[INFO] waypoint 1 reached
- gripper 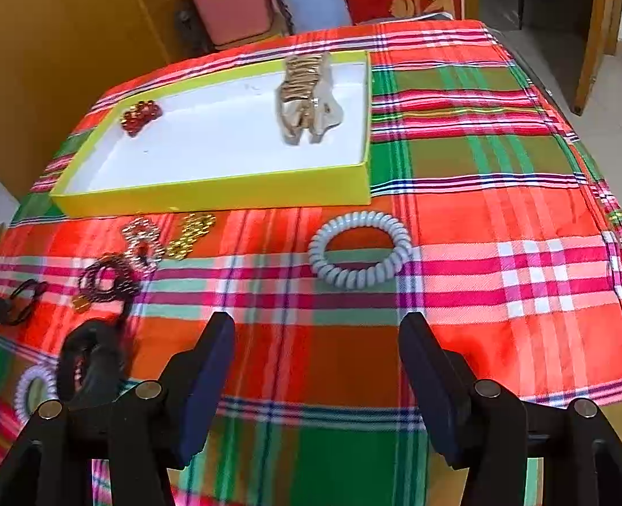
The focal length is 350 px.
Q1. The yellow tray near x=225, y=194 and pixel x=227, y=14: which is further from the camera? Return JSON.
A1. {"answer": "pixel x=227, y=14"}

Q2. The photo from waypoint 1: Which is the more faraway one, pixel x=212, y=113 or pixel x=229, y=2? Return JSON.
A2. {"answer": "pixel x=229, y=2"}

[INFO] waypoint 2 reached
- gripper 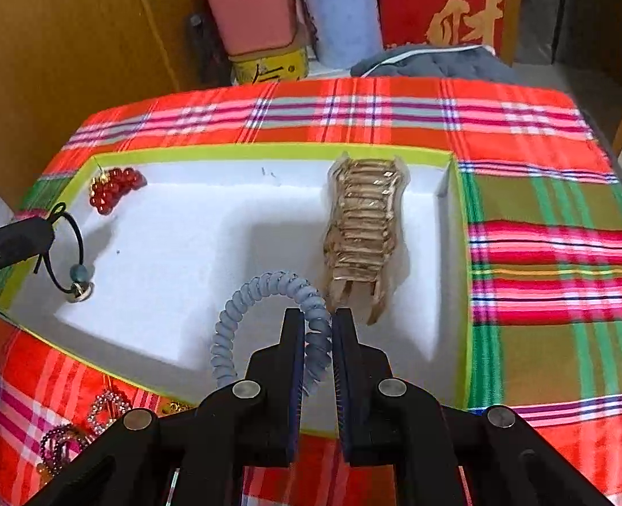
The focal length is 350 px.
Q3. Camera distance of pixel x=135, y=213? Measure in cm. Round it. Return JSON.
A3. {"answer_cm": 24}

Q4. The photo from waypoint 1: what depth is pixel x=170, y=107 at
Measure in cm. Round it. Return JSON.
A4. {"answer_cm": 34}

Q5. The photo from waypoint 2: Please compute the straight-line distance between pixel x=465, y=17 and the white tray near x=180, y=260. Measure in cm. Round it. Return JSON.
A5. {"answer_cm": 104}

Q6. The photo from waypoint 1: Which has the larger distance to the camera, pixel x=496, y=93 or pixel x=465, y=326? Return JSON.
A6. {"answer": "pixel x=496, y=93"}

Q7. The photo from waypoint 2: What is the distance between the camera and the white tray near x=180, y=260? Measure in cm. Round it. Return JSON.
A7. {"answer_cm": 21}

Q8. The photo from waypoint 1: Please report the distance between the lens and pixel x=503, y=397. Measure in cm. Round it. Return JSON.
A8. {"answer_cm": 7}

